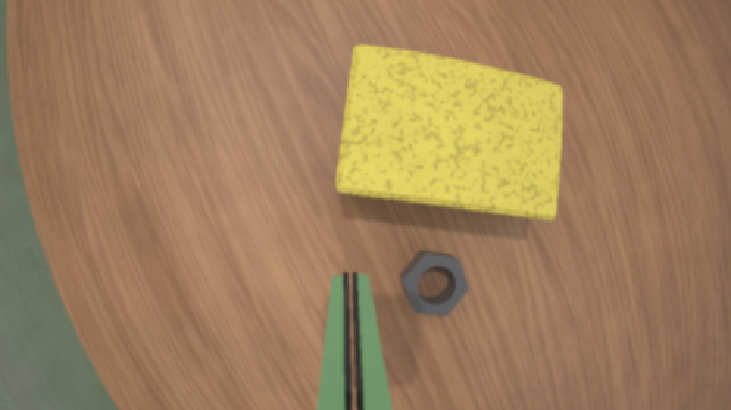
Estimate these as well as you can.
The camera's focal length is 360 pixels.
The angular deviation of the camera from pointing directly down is 2 degrees.
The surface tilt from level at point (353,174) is 0 degrees.
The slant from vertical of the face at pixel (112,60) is 90 degrees.
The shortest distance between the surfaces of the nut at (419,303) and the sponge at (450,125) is 2.0 cm.
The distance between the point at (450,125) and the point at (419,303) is 7.4 cm.
